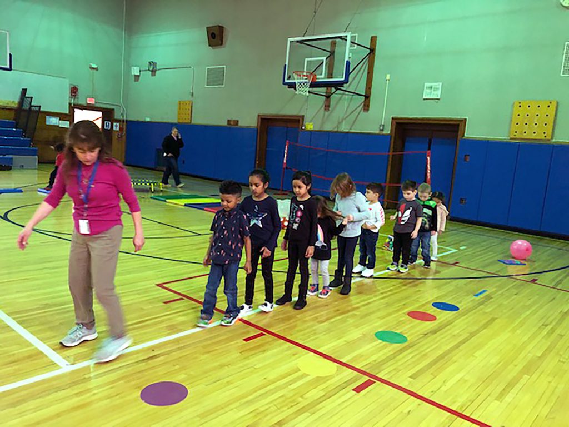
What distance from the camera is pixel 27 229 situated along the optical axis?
2.86 m

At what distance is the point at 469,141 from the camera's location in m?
10.7

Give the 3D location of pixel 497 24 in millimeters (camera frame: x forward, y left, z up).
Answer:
(10227, -4687, 4160)

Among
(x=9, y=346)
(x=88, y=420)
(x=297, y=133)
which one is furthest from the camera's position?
(x=297, y=133)

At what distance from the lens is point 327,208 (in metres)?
4.46

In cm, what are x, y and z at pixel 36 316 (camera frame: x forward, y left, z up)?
(363, 194, -80)

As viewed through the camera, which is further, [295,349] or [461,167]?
[461,167]

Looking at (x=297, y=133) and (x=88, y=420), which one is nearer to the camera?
(x=88, y=420)

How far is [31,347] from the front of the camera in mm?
3105

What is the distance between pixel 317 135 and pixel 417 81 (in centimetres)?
321

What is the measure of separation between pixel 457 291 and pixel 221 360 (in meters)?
3.18

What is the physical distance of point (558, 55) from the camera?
9500 millimetres

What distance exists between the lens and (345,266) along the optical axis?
15.9 feet

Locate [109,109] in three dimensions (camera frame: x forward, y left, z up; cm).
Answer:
(1884, 710, 421)

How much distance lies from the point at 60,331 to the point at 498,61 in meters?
10.2

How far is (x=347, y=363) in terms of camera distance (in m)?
3.25

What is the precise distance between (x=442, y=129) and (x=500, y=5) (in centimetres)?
291

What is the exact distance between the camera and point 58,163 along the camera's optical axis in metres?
8.22

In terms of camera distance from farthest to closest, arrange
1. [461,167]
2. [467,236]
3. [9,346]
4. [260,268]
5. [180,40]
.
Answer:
1. [180,40]
2. [461,167]
3. [467,236]
4. [260,268]
5. [9,346]

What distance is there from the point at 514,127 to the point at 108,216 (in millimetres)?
9583

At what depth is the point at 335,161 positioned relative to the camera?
42.9 ft

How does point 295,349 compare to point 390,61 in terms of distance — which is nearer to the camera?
point 295,349

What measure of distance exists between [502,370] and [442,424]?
102cm
